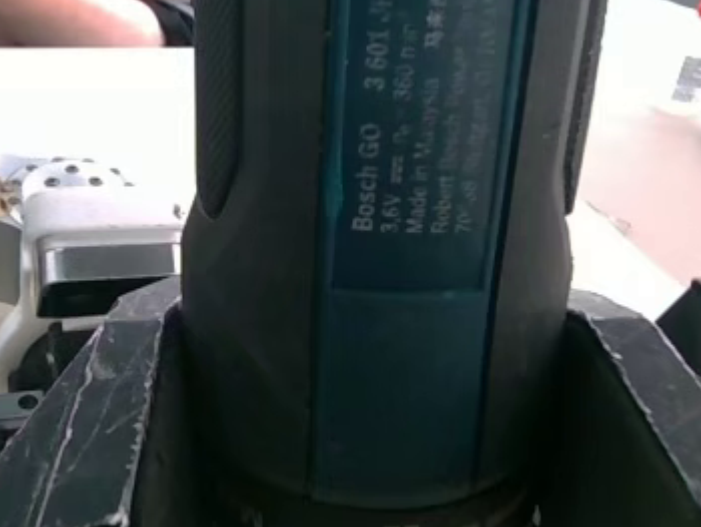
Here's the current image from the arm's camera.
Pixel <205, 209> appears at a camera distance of 7 cm.
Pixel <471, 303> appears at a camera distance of 7 cm.
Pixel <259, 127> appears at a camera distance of 6 cm.
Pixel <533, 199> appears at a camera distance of 6 cm.
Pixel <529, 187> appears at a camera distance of 6 cm.
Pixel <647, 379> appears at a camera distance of 7 cm.
